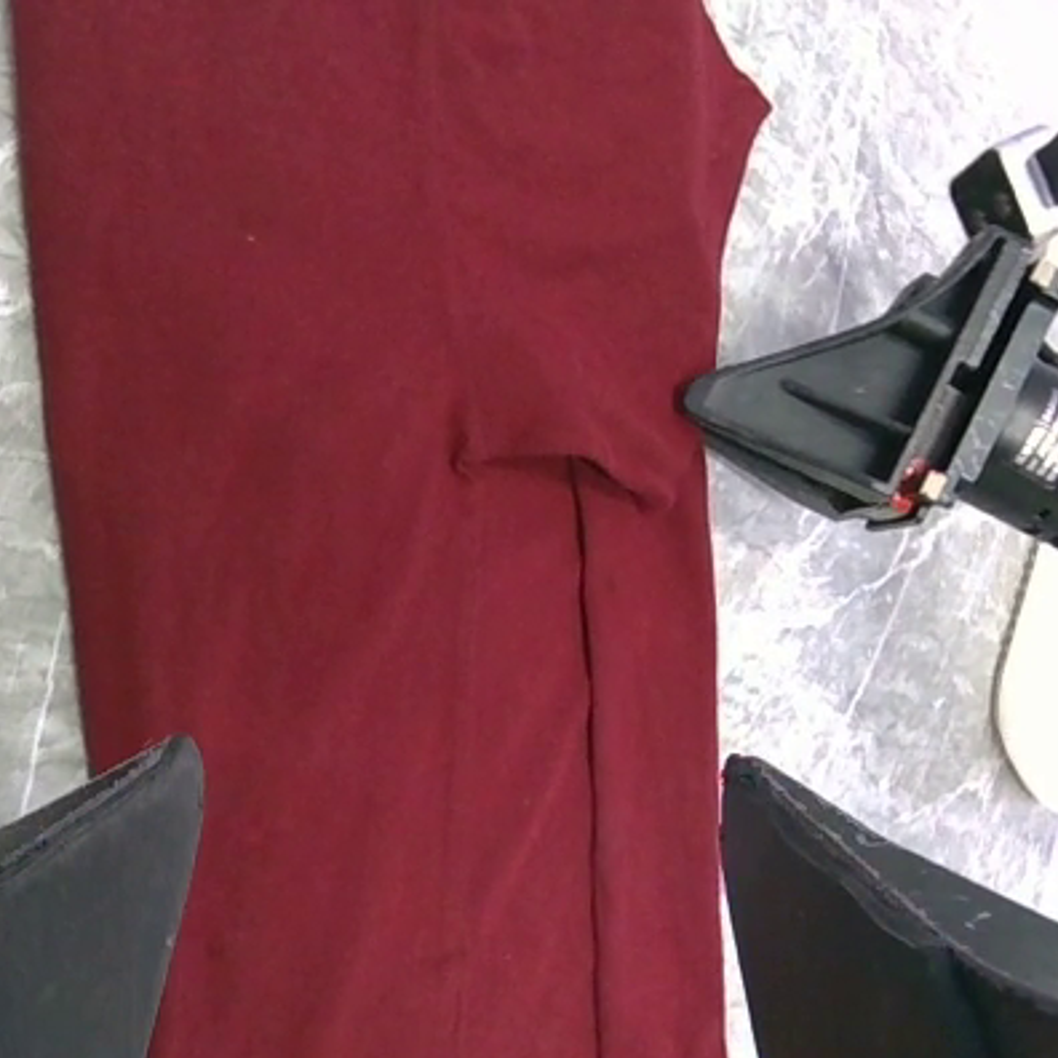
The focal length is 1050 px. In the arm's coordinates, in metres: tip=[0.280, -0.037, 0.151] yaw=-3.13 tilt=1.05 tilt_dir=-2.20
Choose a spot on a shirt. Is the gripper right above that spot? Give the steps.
Shirt: at (370, 535)
Going straight down, the gripper lands at: (47, 675)
Gap right in the picture ≈ 0.092 m
Gap up in the picture ≈ 0.034 m
Picture right, in the arm's axes = (cos(yaw), sin(yaw)) = (cos(-3.13), sin(-3.13)) = (-1.000, -0.012)
Picture up, in the arm's axes = (-sin(yaw), cos(yaw)) = (0.012, -1.000)
Move = gap right * picture right + gap up * picture up = 0.092 * (-1.000, -0.012) + 0.034 * (0.012, -1.000) = (-0.092, -0.035) m
New position = tip + move = (0.280, -0.037) + (-0.092, -0.035) = (0.188, -0.072) m
Distance to move = sqrt((-0.092)^2 + (-0.035)^2) = 0.098 m
Lined up (within 0.02 m)? 0.098 >= 0.02, so no
